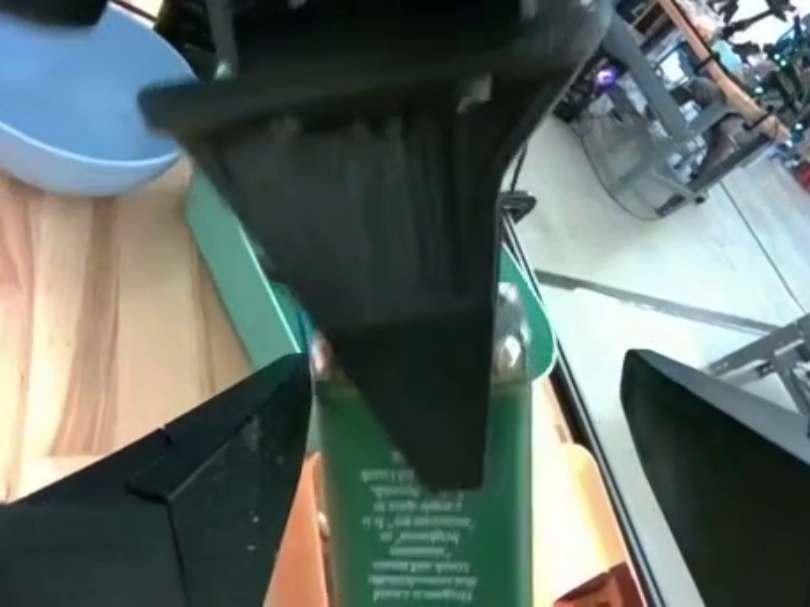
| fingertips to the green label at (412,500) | 1 inch |
